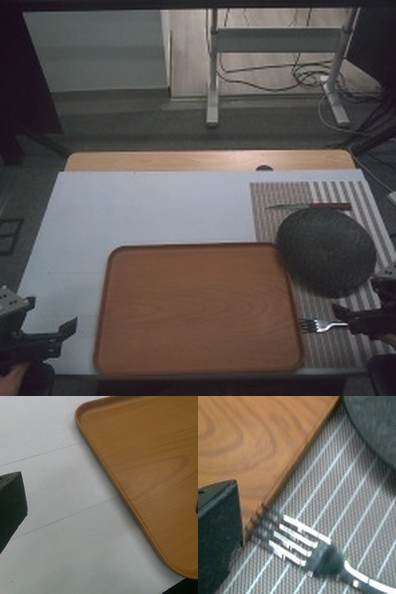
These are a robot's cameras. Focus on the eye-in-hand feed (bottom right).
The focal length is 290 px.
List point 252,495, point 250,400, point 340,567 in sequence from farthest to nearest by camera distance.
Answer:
point 250,400 → point 252,495 → point 340,567

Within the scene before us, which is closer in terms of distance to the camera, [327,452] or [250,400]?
[327,452]

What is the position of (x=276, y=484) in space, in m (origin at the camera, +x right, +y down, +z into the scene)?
(-0.013, -0.007, 0.201)

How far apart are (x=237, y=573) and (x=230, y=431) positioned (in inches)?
4.22

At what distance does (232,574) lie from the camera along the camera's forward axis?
0.635ft

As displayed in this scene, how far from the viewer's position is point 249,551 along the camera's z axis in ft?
0.645

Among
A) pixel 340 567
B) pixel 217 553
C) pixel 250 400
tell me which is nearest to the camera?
pixel 217 553

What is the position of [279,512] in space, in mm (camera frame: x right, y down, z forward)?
(-11, 12, 201)

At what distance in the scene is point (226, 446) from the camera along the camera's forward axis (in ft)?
0.760

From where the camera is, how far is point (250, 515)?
203 mm

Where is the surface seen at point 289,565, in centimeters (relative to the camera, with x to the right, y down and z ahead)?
(-0.3, 4.3, 18.6)

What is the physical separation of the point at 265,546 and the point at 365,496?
0.072m

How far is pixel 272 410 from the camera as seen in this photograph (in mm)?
235

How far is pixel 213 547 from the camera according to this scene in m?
0.081

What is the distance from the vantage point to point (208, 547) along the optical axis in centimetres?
7.9

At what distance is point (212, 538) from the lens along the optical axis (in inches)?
3.16

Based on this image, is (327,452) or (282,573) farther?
(327,452)

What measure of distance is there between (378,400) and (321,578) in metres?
0.124

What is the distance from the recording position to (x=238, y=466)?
222mm

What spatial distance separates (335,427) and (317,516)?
7.1 cm

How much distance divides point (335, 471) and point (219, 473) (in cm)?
8.3

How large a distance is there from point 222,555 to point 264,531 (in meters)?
0.114

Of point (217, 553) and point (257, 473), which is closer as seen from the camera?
point (217, 553)
